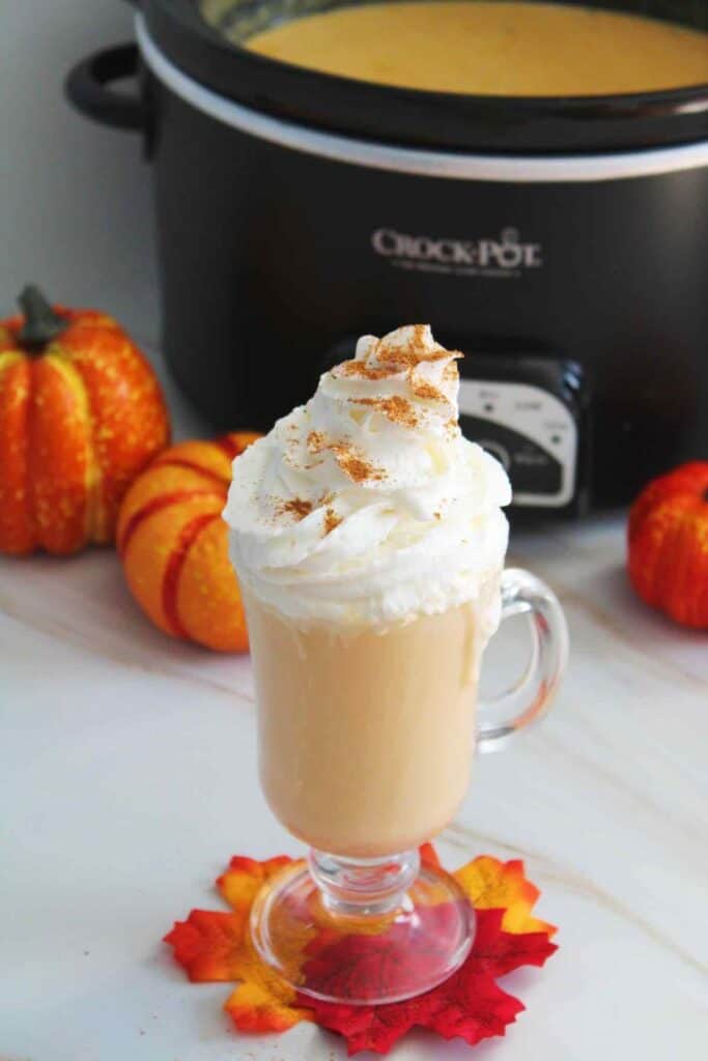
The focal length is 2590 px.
Not the pixel distance, the real one: how far is the pumpkin spice hot chocolate @ (x=372, y=637) from the orange maple leaf @ (x=260, y=983)? [inches]

5.2 inches

Not the pixel distance, the real one: how far is the orange pumpkin @ (x=186, y=543) from the whipped cream swirl @ (x=370, y=494)? [inches]

8.3 inches

Not the pixel distance, the real one: how far is the glass mug @ (x=381, y=779) from the fall leaf coaster @ (x=343, y=959)? [inches]

3.0 inches

Not the pixel distance, the real one: how far is the point at (x=180, y=10) from the point at (x=185, y=698)? [inches]

10.0 inches

Not the pixel distance, the real one: how far is the point at (x=55, y=46) from the point at (x=296, y=388)? [inches]

9.4 inches

which of the glass mug and the orange pumpkin @ (x=186, y=543) does the camera see from farther away

The orange pumpkin, I'd say.

